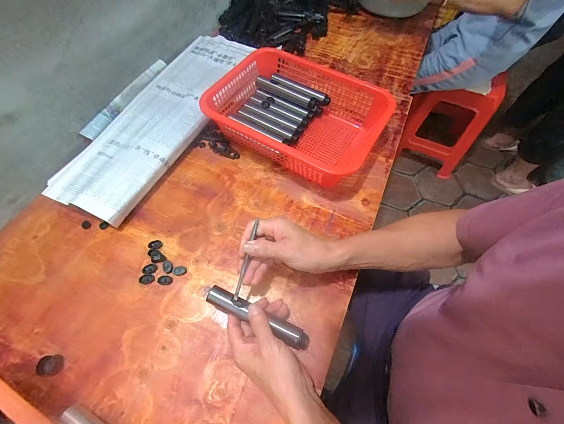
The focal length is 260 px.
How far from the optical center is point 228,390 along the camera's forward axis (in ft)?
1.160

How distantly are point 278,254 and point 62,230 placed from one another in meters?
0.403

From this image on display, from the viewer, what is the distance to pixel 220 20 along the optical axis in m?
0.756

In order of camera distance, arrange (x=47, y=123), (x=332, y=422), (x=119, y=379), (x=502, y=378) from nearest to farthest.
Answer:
1. (x=502, y=378)
2. (x=332, y=422)
3. (x=119, y=379)
4. (x=47, y=123)

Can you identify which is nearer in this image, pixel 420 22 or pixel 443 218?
pixel 443 218

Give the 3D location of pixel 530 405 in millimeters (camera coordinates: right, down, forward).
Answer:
(171, 133, 177)

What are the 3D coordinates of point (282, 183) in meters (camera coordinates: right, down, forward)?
(0.002, -0.057, 0.519)

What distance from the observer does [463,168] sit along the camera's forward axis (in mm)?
1364

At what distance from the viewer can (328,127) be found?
1.929 ft

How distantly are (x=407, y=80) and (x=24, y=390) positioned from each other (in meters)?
0.967

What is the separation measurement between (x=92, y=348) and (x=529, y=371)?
1.642 ft

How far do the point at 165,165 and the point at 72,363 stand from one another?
1.114ft

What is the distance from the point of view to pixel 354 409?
1.526 ft

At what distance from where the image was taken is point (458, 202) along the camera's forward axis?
4.070ft

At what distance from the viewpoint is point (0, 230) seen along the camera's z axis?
455 mm

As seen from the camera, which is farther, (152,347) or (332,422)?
(152,347)

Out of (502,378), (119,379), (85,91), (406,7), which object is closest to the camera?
(502,378)

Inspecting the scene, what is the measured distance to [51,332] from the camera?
0.383m

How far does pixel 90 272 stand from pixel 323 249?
1.269ft

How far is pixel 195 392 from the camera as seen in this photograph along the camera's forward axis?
352mm

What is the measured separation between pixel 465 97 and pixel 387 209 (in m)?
0.534

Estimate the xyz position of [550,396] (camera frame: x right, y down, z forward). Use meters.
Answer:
(0.175, 0.120, 0.168)

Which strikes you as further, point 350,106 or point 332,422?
point 350,106
